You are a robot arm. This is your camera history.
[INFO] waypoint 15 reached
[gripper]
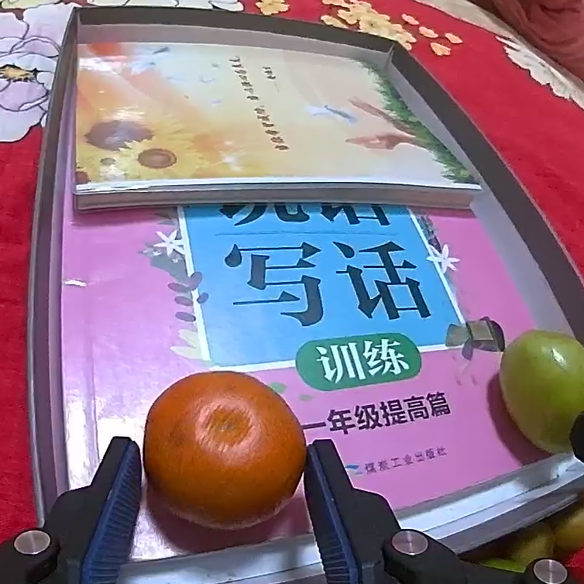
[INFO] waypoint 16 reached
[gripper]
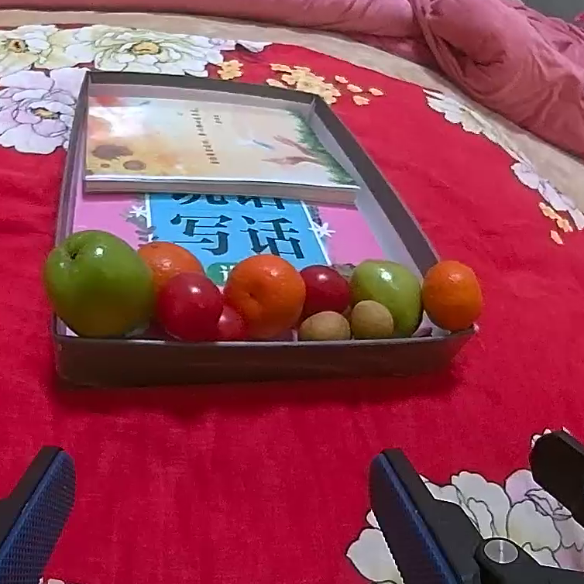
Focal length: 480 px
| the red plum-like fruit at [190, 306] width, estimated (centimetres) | 2.8 |
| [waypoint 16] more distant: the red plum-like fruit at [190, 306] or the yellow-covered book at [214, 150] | yellow-covered book |
